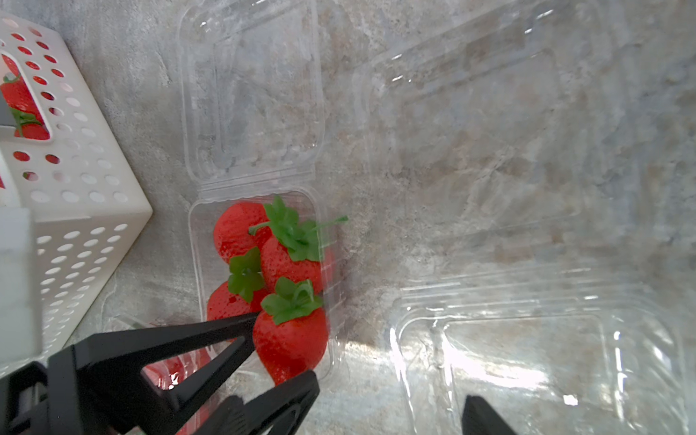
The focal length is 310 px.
Taking depth into account, the empty container at (561,365) and the white perforated basket at (76,196) are thirty-one centimetres apart.
distance from the point at (281,188) to the point at (592,301) is roughly seventeen centimetres
The range from the camera to the white perforated basket at (76,196) is twenty-two centimetres.
Seen from the camera, the point at (478,60) lies at a depth of fifteen centimetres.
From the look of it, the point at (592,301) is thirteen centimetres from the camera.
Seen from the camera, the empty container at (561,365) lies at a depth of fourteen centimetres.
Between the point at (381,80) and the point at (281,188), the greater distance from the camera belongs to the point at (281,188).
Along the camera's viewing axis, the point at (310,240) is seventeen centimetres out.
